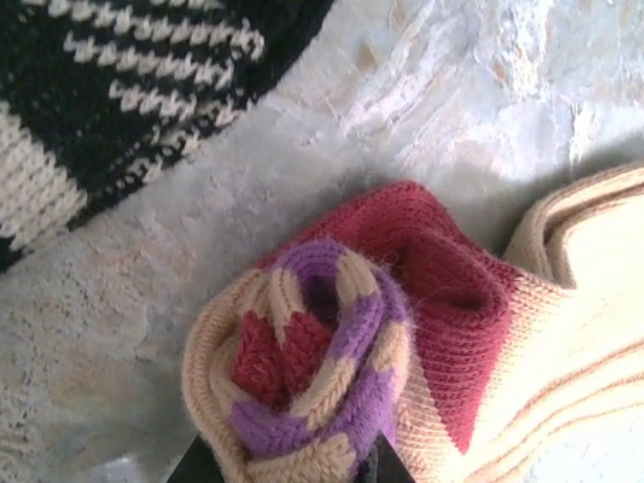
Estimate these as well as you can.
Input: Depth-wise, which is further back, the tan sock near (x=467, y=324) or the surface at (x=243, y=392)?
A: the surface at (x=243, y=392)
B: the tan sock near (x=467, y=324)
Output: B: the tan sock near (x=467, y=324)
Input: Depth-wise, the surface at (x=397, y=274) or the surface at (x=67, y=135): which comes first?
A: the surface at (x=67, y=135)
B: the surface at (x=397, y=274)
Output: A: the surface at (x=67, y=135)
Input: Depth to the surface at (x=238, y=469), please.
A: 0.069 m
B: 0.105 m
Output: A: 0.069 m
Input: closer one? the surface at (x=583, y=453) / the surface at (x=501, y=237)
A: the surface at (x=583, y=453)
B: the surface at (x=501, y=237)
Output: B: the surface at (x=501, y=237)
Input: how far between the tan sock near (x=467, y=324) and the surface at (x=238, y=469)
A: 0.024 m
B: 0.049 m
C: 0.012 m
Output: B: 0.049 m
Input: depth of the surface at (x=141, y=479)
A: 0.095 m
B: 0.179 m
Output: A: 0.095 m
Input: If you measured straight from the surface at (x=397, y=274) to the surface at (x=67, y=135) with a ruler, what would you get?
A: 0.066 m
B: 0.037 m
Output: A: 0.066 m
